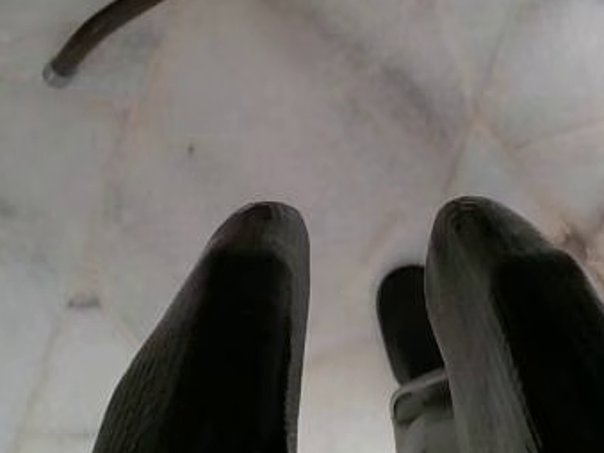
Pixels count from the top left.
[INFO] the surface at x=323, y=452 vs the surface at x=287, y=213 depth delta: 57.0 cm.
[INFO] Euclidean the surface at x=323, y=452–the surface at x=187, y=97: 35.1 cm.
[INFO] Euclidean the surface at x=250, y=145–the surface at x=84, y=72: 18.1 cm.
[INFO] measured depth of the surface at x=179, y=175: 69.2 cm.
[INFO] range the surface at x=287, y=213 to the surface at x=155, y=191: 61.3 cm.
[INFO] camera depth of the surface at x=187, y=97: 69.2 cm.
[INFO] camera depth of the surface at x=155, y=191: 69.5 cm.
